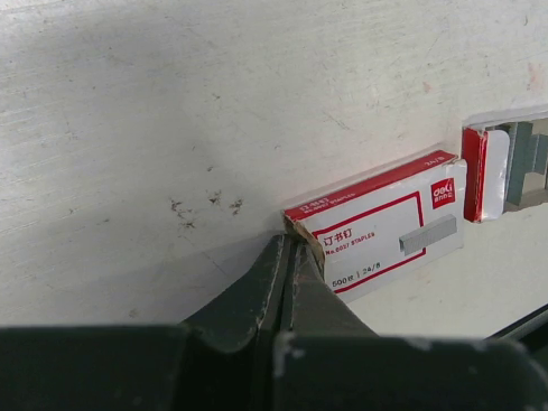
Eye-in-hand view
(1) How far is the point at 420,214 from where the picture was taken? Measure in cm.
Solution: The range from the camera to the point at 420,214 is 15.6 cm.
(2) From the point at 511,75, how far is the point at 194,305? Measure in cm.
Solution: The point at 194,305 lies at a distance from the point at 511,75 of about 14.7 cm.
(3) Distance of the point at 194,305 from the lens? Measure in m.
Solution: The point at 194,305 appears at a camera distance of 0.148 m.
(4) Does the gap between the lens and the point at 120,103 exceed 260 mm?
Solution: No
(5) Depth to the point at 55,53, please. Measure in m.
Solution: The z-distance from the camera to the point at 55,53 is 0.110 m.
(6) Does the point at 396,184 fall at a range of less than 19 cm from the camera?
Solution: Yes
